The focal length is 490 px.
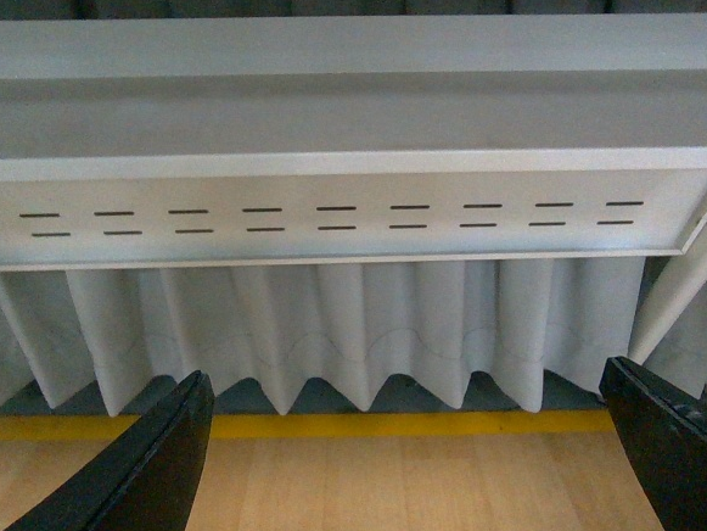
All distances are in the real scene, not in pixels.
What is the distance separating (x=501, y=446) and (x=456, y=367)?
0.462 feet

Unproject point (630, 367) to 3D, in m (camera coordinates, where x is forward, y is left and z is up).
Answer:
(0.094, -0.054, -0.020)

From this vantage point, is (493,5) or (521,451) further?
(521,451)

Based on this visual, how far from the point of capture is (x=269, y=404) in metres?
0.802

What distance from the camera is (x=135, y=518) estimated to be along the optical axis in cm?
7.4

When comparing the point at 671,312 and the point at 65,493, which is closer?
the point at 65,493

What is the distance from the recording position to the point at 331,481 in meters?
0.697

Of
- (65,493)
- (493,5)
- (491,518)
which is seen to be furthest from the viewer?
(491,518)

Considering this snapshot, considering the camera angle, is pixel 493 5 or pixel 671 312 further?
pixel 671 312

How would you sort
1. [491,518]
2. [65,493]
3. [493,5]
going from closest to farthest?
[65,493]
[493,5]
[491,518]

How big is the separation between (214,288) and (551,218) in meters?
0.476

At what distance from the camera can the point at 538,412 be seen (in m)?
0.773

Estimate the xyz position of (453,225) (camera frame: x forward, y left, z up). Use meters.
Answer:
(0.635, -0.130, 0.052)

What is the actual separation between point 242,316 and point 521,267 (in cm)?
41.4

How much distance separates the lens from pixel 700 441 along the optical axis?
74 millimetres

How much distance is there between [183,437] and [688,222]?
0.680 meters

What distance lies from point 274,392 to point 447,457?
0.903 feet

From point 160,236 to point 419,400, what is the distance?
47.0cm

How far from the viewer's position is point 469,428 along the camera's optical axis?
75.5 centimetres

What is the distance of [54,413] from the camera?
2.511 ft

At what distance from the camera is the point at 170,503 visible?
0.083m

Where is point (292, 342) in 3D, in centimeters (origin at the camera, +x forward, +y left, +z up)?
(73.8, 9.3, -11.8)

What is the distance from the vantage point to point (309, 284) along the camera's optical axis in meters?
0.725
